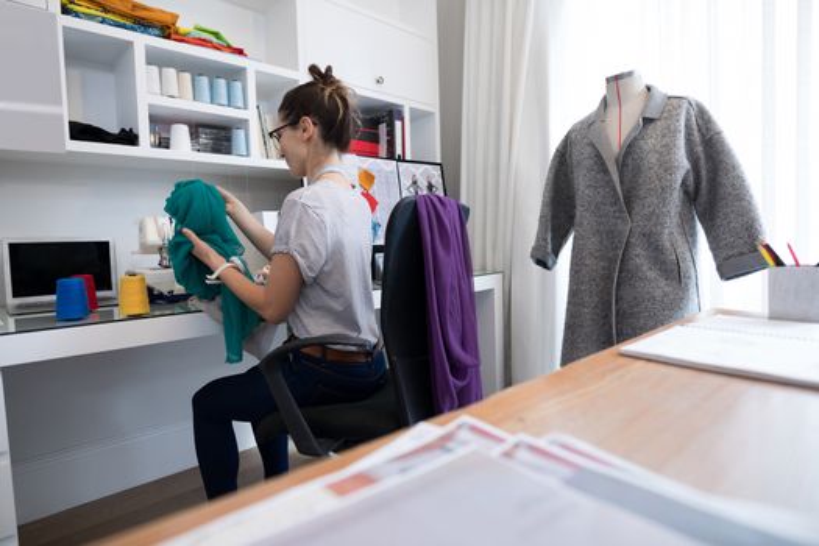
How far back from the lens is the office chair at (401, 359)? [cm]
Depth: 162.3 centimeters.
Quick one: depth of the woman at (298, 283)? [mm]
I'd say 1714 millimeters.
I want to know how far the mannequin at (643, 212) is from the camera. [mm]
It's roughly 1848 millimeters from the lens.
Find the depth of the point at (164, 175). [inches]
Roughly 103.6 inches from the viewpoint.
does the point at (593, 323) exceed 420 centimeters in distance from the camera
no
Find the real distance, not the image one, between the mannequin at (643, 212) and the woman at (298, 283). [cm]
106.2 centimeters
